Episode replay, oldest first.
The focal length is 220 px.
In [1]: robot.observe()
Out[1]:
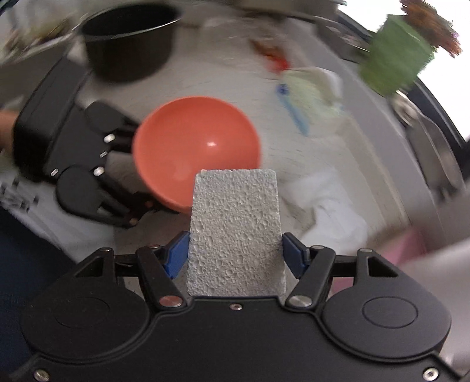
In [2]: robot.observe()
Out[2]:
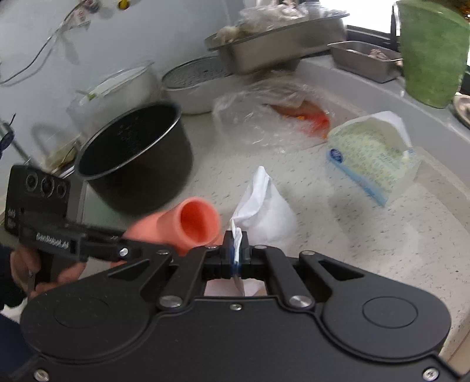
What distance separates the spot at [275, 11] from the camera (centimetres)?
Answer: 34.8 centimetres
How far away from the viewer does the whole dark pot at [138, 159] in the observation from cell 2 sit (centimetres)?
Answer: 25.7 centimetres
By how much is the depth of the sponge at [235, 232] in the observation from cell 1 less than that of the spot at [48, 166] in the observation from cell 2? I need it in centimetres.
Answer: 43.6 centimetres
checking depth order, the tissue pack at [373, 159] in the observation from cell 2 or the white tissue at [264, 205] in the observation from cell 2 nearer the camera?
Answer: the white tissue
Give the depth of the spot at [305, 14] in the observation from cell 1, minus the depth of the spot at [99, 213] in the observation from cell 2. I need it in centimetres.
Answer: 5.9 centimetres
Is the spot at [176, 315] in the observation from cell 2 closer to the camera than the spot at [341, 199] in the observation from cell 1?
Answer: yes
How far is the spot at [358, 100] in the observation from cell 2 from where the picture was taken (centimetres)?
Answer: 32.3 centimetres
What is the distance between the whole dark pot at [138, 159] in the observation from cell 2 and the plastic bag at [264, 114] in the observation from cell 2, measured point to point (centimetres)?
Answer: 23.4 centimetres
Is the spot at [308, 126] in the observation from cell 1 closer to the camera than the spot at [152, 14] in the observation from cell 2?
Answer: yes
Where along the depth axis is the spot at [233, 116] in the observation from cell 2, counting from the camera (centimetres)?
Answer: 37.3 centimetres
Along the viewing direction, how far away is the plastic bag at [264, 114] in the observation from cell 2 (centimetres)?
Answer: 38.1 centimetres
